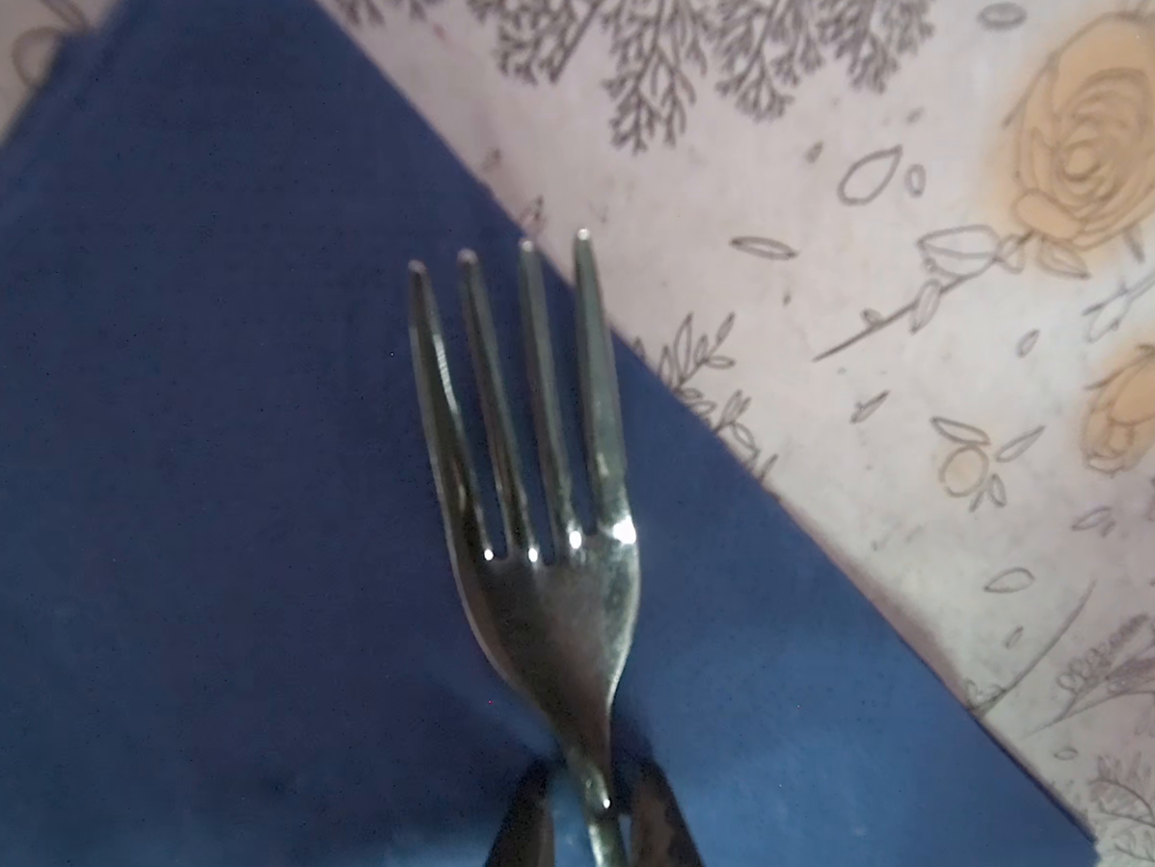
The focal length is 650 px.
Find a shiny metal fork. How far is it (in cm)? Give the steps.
Pixel: (550, 610)
Edge pixels: (471, 624), (638, 599)
Size in the image = sqrt((638 - 471)^2 + (624 - 599)^2) = 169 px
Physical size: about 2.1 cm
Distance = focal length * physical size / size in the image = 650 * 2.1 / 169 = 8.1 cm
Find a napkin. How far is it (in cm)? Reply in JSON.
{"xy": [113, 719], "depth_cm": 7.4}
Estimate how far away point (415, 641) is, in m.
0.081
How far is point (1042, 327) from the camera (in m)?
0.091
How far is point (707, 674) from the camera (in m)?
0.093
